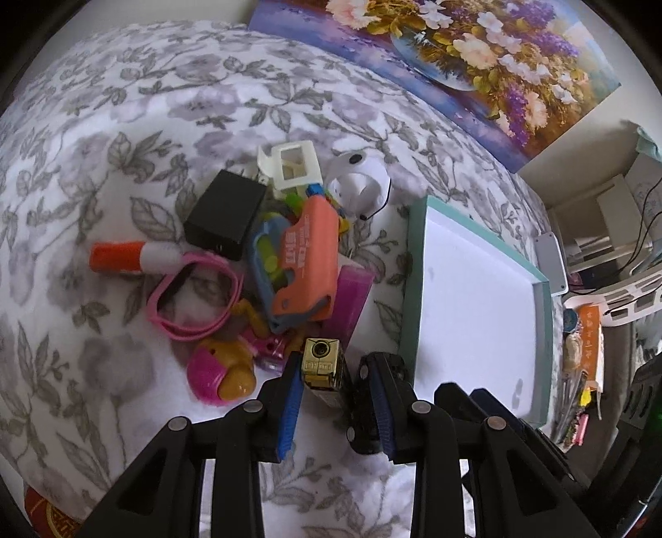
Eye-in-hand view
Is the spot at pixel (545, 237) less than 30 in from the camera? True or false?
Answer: True.
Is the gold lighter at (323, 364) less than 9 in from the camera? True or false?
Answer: True.
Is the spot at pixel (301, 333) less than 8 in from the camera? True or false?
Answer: True.
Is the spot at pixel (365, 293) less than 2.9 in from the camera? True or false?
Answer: False.
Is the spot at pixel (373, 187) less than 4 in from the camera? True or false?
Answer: False.
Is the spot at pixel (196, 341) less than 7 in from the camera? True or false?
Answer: True.
